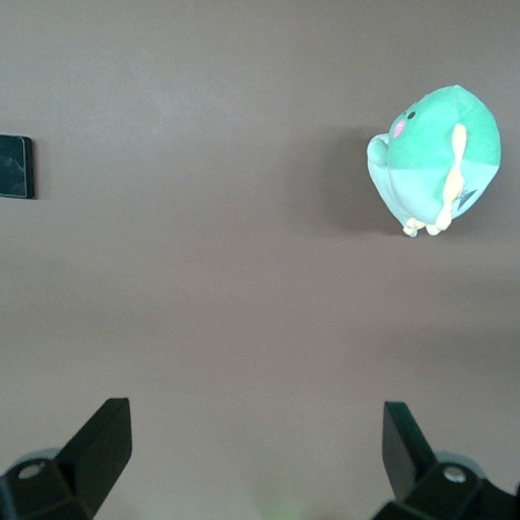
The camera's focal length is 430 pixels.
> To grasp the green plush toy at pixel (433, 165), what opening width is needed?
My estimate is 108 mm.
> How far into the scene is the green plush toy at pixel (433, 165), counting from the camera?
384 mm.
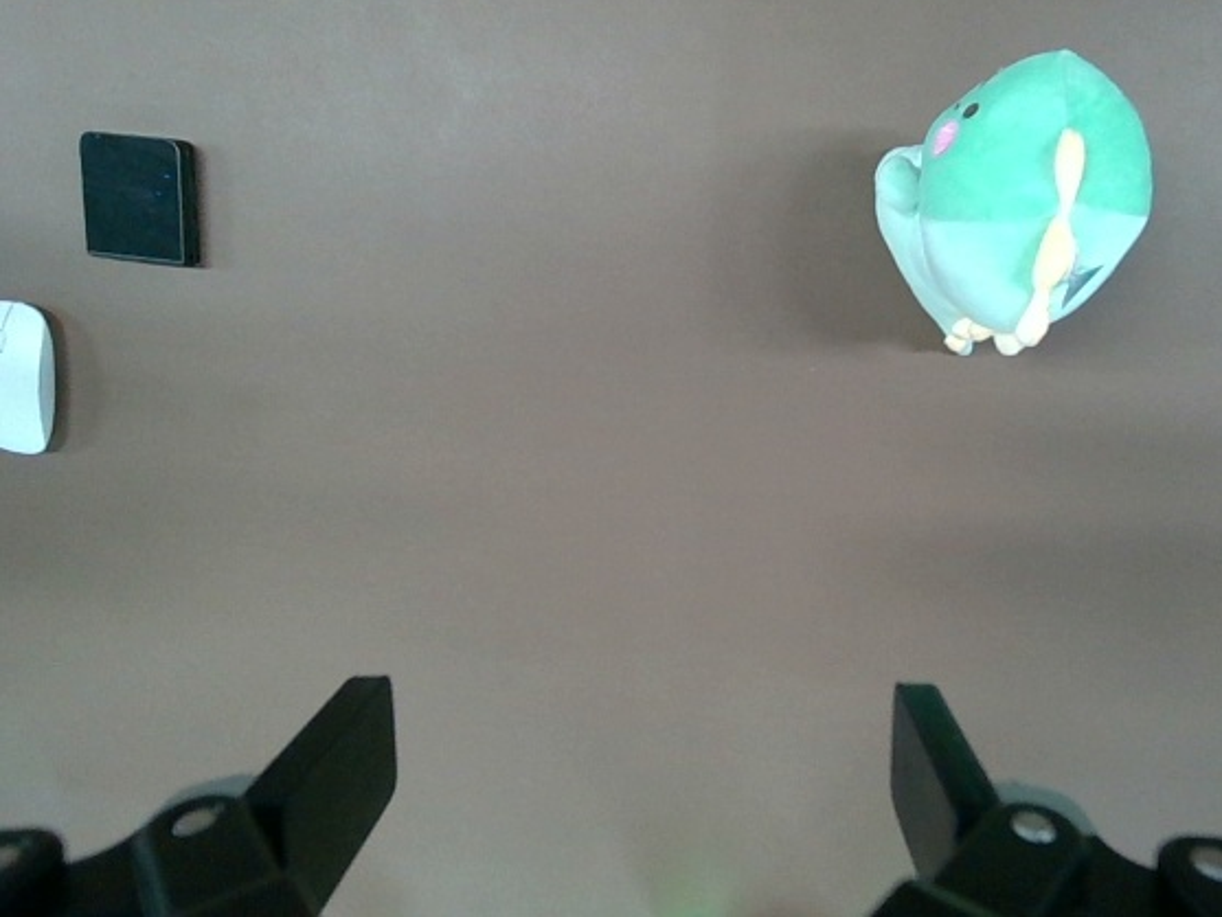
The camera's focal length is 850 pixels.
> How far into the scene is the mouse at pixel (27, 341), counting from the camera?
598 mm.
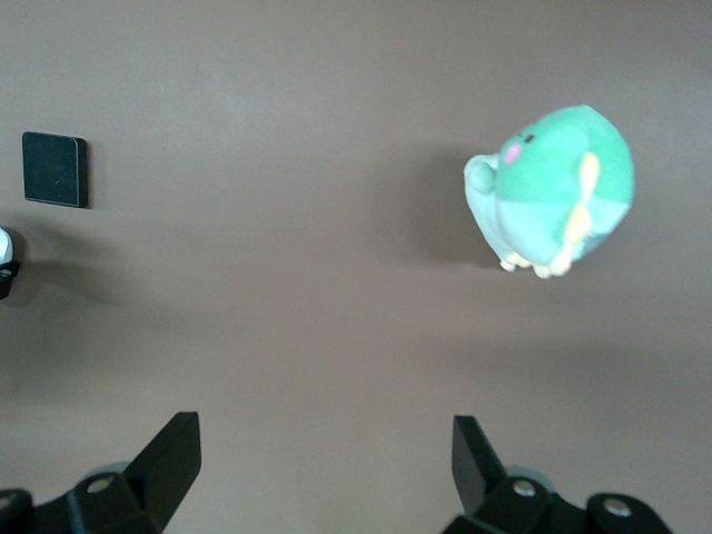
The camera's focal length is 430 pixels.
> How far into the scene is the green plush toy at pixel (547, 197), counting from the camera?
326 mm.
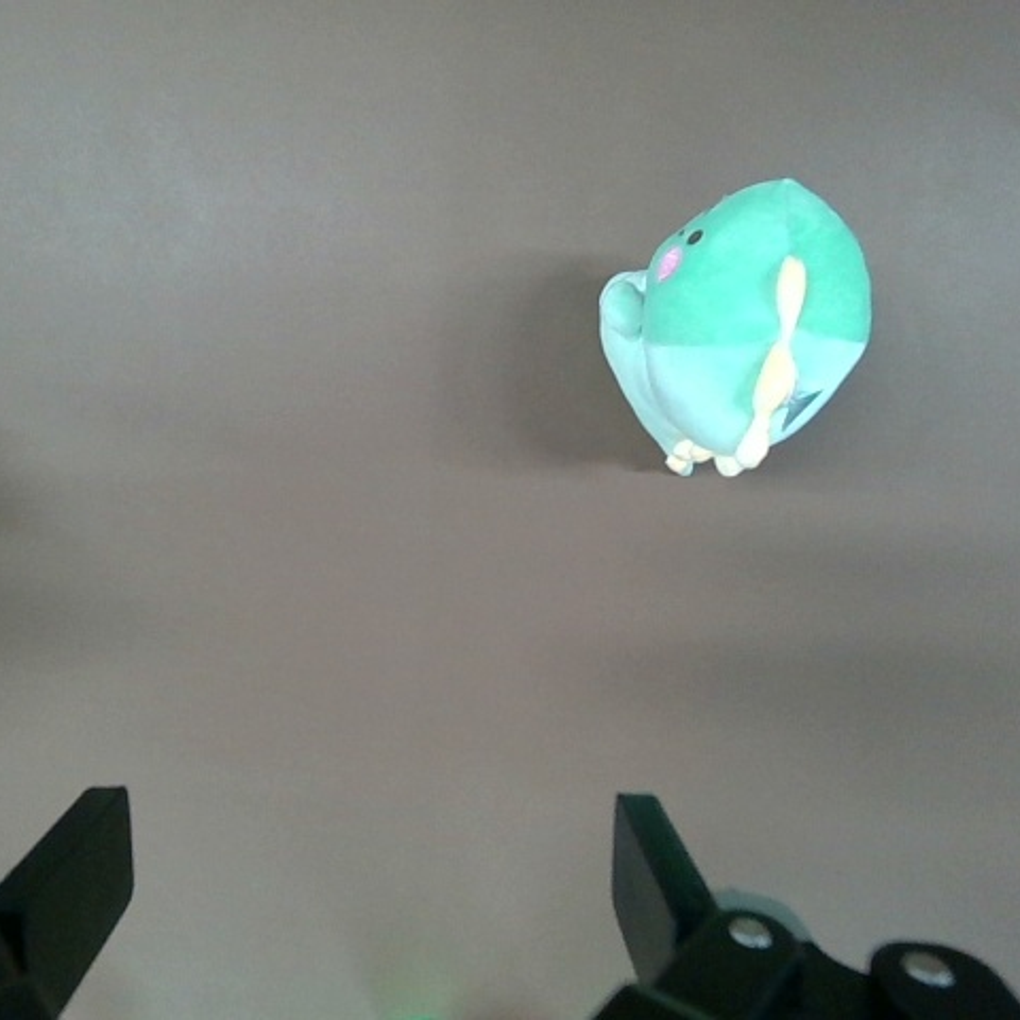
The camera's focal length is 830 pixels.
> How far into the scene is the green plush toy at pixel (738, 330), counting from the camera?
366 mm.
